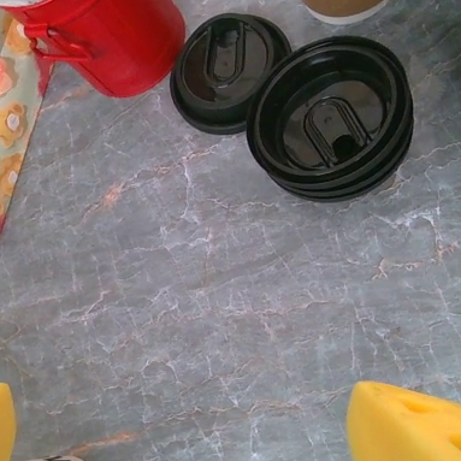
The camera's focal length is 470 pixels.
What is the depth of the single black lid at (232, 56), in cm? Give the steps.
Real size ~ 8.5 cm
Opposite edges: (192, 124), (257, 16)
Size in the image = sqrt((257 - 192)**2 + (124 - 16)**2) = 126 px
Distance = focal length * real size / size in the image = 470 * 8.5 / 126 = 31.7 cm
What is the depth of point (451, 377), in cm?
24.8
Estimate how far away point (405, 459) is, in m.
0.072
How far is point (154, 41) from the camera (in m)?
0.331
